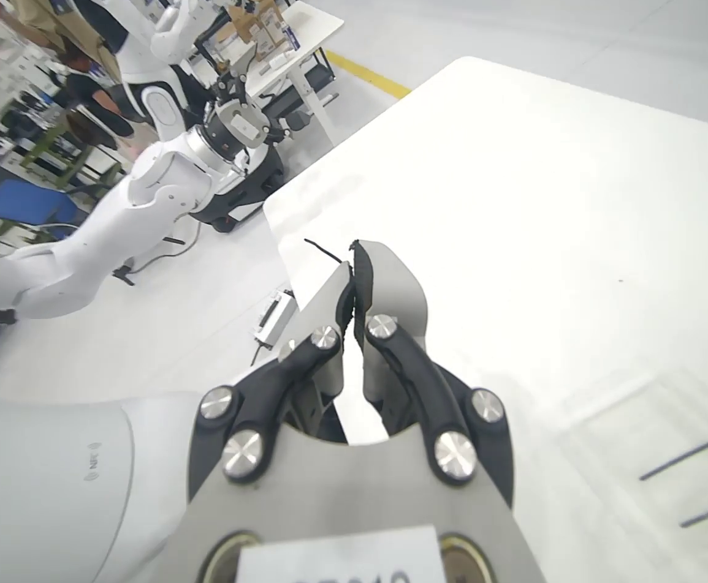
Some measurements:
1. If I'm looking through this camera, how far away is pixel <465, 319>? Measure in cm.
It's 35.0 centimeters away.
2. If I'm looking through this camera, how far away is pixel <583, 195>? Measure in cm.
It's 34.4 centimeters away.
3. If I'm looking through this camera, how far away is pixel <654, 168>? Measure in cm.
It's 32.0 centimeters away.
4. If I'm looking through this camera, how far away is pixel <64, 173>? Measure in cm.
It's 318.0 centimeters away.
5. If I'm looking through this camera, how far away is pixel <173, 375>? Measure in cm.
It's 164.8 centimeters away.
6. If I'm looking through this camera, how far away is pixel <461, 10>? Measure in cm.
It's 179.8 centimeters away.
